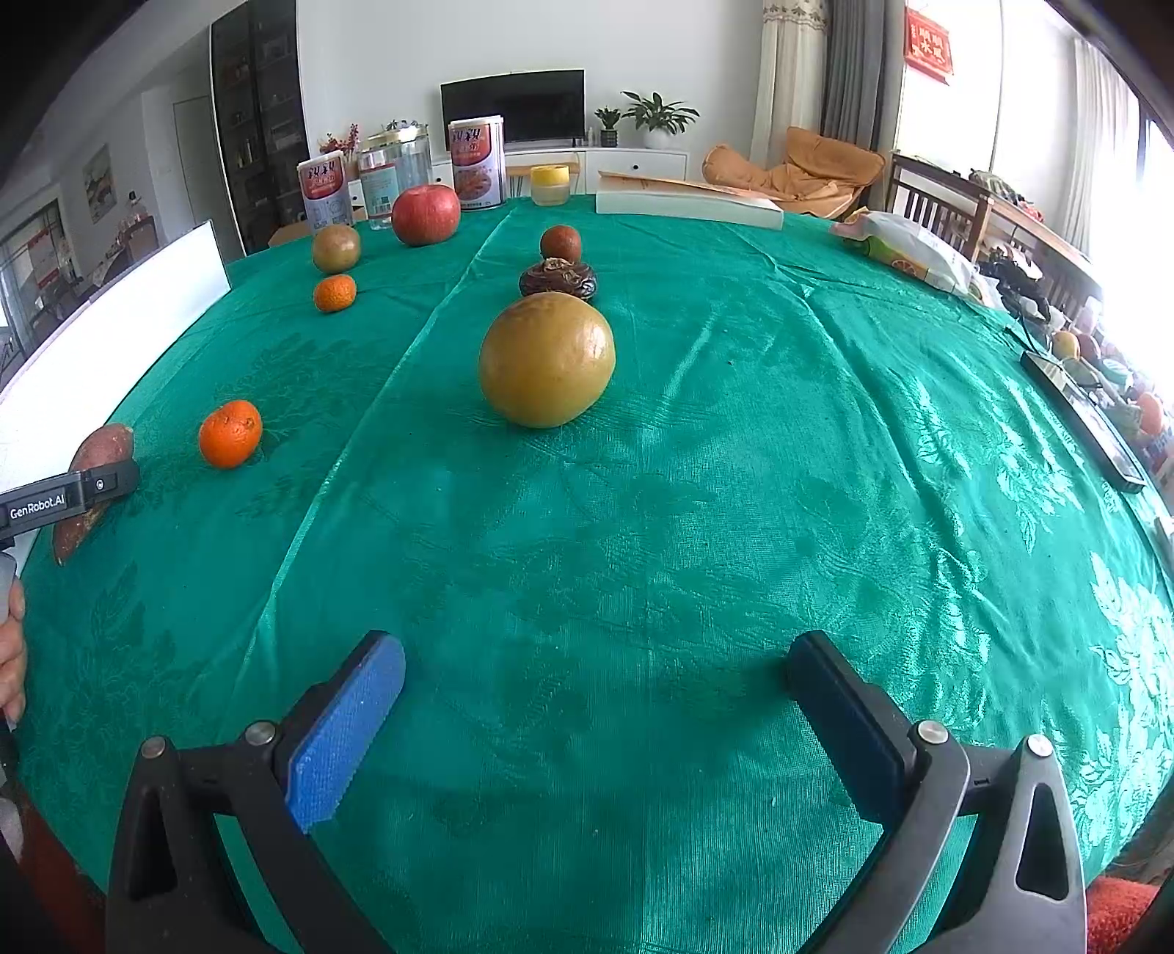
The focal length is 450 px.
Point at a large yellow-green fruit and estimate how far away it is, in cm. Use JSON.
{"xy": [548, 352], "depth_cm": 14.1}
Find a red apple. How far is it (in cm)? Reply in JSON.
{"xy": [425, 213], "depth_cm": 32.0}
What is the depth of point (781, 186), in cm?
162.6
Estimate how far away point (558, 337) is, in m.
0.14
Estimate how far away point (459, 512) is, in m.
0.14
